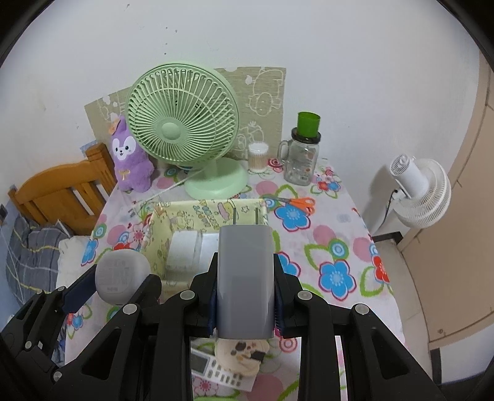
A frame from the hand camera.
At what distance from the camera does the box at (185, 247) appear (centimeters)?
33.2 centimeters
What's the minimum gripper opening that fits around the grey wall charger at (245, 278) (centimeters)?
2.7 centimeters
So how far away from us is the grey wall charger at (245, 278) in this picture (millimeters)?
83 millimeters
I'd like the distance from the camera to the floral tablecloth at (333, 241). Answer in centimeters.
37.2 centimeters
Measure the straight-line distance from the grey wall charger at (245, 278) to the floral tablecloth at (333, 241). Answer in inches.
13.6 inches
